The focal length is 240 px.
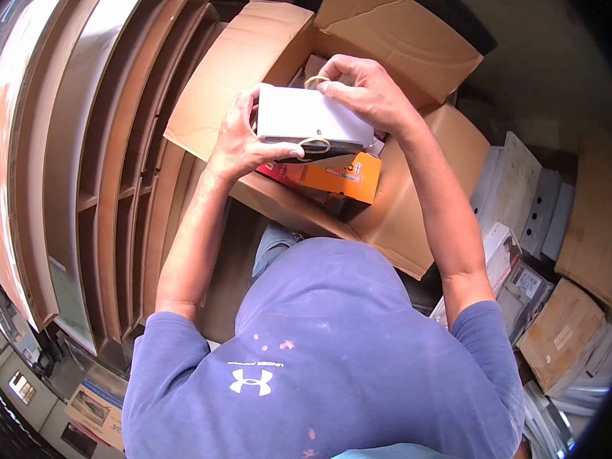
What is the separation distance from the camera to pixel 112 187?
0.430 metres

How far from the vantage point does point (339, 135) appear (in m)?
0.301

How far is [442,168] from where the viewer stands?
0.241 meters

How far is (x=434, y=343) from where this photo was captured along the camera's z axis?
220 mm

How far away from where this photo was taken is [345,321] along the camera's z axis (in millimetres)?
262

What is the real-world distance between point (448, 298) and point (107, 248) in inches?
31.44

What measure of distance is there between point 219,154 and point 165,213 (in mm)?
511

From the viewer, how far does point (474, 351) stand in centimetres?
18.8

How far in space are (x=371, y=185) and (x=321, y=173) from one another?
0.151 meters

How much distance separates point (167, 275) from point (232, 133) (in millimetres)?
233

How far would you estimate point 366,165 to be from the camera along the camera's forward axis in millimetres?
590

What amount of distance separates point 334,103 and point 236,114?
0.133 meters

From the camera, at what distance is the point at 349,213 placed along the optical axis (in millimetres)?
792

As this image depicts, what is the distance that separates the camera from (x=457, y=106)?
3.018 feet

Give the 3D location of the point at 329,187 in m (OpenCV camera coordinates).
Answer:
(0.058, -0.102, 0.558)

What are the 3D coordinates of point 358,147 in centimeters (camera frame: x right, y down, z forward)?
(7.6, -11.7, 31.6)

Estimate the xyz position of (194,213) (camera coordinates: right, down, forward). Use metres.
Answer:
(-0.160, -0.023, 0.310)

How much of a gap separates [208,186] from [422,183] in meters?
0.288
